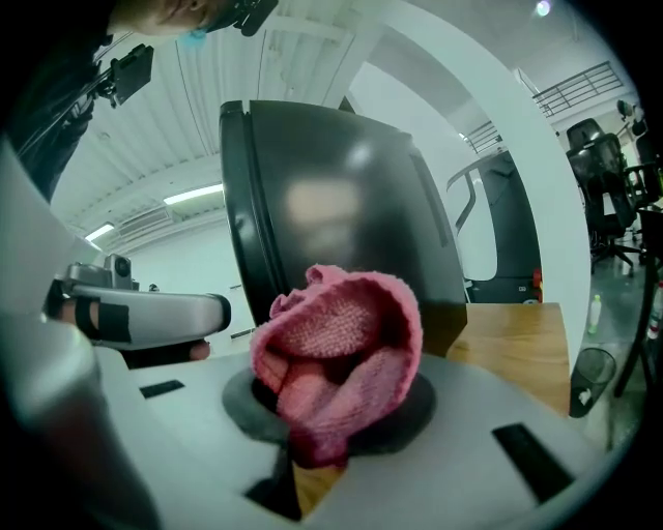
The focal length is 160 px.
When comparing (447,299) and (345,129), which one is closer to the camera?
(345,129)

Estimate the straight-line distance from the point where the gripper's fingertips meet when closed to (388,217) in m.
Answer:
0.190

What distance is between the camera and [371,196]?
211 mm

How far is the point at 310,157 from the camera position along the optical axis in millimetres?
181

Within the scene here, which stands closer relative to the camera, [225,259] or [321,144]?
[321,144]

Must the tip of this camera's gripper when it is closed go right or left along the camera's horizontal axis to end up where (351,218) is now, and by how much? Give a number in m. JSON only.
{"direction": "right", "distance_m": 0.036}

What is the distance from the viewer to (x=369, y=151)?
224mm

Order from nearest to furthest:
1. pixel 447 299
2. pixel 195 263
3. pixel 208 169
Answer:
1. pixel 447 299
2. pixel 208 169
3. pixel 195 263

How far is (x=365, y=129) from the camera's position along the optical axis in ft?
0.753

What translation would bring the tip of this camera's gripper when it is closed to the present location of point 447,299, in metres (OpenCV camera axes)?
(0.231, 0.017, 0.146)

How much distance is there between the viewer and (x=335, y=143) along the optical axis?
200 millimetres

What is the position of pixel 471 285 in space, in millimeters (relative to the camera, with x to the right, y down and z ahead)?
(1104, 174, 960)

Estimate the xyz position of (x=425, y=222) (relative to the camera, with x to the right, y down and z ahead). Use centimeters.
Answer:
(17.4, -7.4, 25.3)

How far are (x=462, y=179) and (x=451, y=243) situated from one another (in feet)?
3.489

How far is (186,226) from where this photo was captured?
100.53 inches

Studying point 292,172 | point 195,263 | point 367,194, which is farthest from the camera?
point 195,263

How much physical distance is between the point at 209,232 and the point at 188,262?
2.699ft

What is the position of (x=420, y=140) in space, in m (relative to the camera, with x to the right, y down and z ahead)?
(1.044, -1.405, 1.376)

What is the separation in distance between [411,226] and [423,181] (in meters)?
0.125

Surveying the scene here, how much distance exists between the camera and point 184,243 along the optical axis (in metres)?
2.735

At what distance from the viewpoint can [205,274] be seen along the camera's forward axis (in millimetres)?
2877

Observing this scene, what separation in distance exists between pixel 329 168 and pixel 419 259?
192 millimetres

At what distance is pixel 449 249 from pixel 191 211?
4.209 metres

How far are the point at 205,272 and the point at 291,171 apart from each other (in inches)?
148.93

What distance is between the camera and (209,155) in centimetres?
165.2
